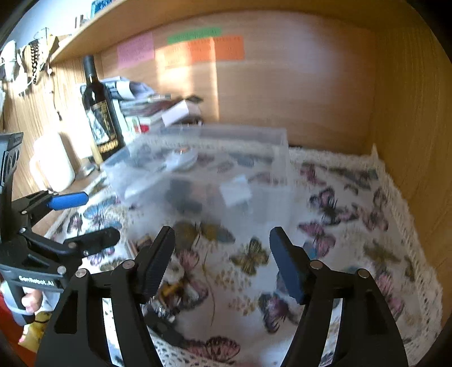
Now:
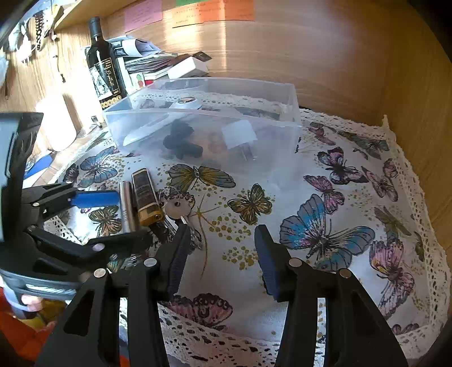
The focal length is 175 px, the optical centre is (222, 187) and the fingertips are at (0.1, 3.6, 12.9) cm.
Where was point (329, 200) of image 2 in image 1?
[321, 243]
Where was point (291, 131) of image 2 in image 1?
[283, 193]
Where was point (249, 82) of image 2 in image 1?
[242, 128]
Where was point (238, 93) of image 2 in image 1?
[231, 138]
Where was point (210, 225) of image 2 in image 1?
[215, 280]
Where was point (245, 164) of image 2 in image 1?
[243, 218]
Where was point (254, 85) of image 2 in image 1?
[246, 130]
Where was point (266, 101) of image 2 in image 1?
[258, 143]
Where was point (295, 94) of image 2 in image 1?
[286, 138]
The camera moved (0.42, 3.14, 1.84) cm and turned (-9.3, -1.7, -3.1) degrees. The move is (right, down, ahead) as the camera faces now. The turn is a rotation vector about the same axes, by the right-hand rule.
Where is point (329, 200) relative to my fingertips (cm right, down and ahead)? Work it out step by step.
Match in image 1: (321, 243)
Lens distortion: too large to triangulate
Estimated depth ~ 16.1 cm
Right of the camera ~ 11.4 cm
Down from the camera ~ 1.4 cm
Offset = (right, down, depth) - fingertips = (11.4, 1.4, 16.1) - (0.1, 3.6, 12.9) = (11.3, -2.2, 3.2) cm
Between the fingers? no
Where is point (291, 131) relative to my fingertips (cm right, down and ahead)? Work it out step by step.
Match in image 1: (283, 193)
Lens distortion: too large to triangulate
Estimated depth ~ 13.1 cm
Right of the camera ~ 5.7 cm
Down from the camera ~ -4.6 cm
Offset = (right, down, depth) - fingertips = (5.7, -4.6, 13.1) - (0.1, 3.6, 12.9) = (5.6, -8.2, 0.2) cm
Between the fingers? no
